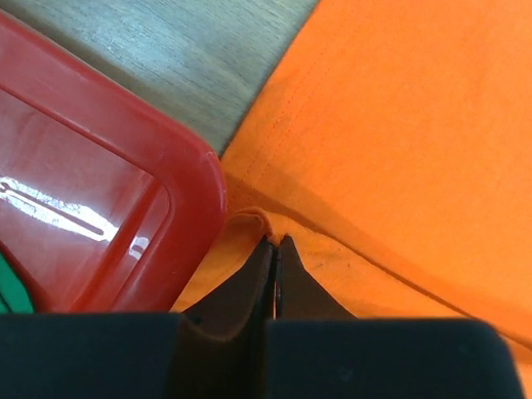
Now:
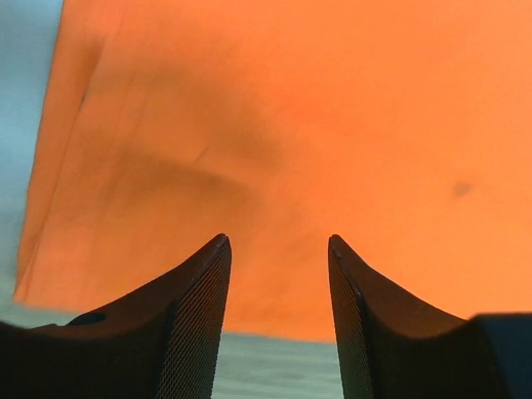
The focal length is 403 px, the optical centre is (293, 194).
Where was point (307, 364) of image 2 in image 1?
out of view
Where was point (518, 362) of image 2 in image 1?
on the gripper
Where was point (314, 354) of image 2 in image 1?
out of view
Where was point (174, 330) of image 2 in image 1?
on the gripper
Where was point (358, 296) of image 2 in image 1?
on the gripper
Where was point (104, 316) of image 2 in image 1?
on the gripper
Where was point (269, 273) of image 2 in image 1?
out of view
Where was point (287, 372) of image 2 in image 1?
out of view
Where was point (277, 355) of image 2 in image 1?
out of view
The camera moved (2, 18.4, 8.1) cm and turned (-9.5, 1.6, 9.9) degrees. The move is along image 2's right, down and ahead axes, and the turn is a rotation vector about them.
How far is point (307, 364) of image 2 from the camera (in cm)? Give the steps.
Match in image 1: out of view, so can't triangulate
Estimated depth ≈ 23.9 cm
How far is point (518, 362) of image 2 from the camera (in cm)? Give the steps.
Match in image 1: it moves with the camera, so can't triangulate
Estimated depth ≈ 3.0 cm
